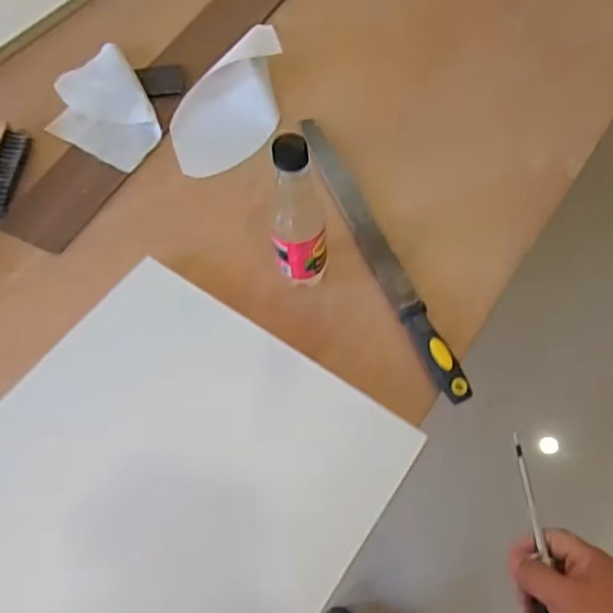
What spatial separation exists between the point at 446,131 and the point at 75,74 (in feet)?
1.588

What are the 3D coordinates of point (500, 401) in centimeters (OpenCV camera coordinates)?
(37.3, 18.1, 116.4)

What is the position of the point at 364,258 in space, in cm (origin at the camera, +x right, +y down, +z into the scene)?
(6.7, -5.4, 70.2)

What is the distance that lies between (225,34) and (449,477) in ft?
2.816

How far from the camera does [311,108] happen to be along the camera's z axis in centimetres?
82.4

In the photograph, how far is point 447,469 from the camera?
1182 millimetres

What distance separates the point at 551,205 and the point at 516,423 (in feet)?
1.912

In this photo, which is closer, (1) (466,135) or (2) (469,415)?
(1) (466,135)

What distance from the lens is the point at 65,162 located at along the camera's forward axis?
2.591 feet

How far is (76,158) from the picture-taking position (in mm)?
793

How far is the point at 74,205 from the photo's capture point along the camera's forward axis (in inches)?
29.91

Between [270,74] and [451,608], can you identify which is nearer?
[270,74]

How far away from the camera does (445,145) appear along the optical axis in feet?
2.535

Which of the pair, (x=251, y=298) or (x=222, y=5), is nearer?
(x=251, y=298)

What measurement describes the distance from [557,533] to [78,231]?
591 millimetres

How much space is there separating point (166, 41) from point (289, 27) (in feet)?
0.582

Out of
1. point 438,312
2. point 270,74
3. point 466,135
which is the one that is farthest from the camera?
point 270,74

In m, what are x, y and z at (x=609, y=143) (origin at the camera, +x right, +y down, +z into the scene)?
(0.554, -0.298, 1.082)

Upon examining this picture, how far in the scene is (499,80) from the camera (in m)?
0.794

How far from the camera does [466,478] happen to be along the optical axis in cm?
116.1

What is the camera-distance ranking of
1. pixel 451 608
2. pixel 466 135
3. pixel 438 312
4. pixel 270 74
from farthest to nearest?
pixel 451 608
pixel 270 74
pixel 466 135
pixel 438 312

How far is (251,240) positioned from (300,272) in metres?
0.104

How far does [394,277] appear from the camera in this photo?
2.251 ft
